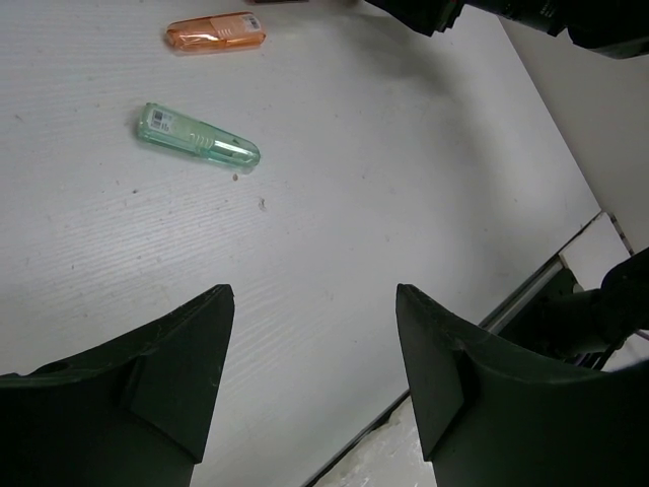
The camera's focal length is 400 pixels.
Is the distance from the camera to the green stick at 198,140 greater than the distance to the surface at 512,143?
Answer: No
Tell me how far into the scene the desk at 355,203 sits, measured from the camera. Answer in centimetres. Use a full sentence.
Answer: The distance from the camera to the desk at 355,203 is 34.9 cm.
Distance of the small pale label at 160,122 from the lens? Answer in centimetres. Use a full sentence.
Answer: The z-distance from the camera to the small pale label at 160,122 is 26.0 cm.
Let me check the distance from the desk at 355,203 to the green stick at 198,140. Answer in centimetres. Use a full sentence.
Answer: The direct distance between the desk at 355,203 and the green stick at 198,140 works out to 14.1 cm.
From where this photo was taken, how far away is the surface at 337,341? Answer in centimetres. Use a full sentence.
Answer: The surface at 337,341 sits 29.8 cm from the camera.
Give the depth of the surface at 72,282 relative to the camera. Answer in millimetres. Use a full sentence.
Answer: From the viewpoint of this photo, the surface at 72,282 is 219 mm away.
